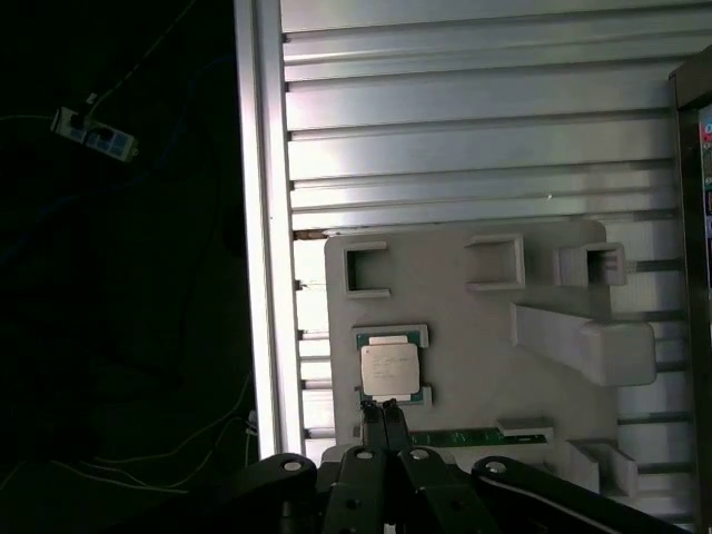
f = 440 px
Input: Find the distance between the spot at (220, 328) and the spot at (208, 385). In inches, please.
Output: Straight line: 6.3 in.
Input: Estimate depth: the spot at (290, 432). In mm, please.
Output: About 354 mm from the camera.
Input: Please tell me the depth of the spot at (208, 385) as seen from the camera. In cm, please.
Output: The depth is 119.5 cm.
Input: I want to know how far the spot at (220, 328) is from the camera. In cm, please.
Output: Its depth is about 119.1 cm.
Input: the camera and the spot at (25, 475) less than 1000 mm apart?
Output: nope
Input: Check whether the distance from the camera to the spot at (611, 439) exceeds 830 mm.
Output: nope
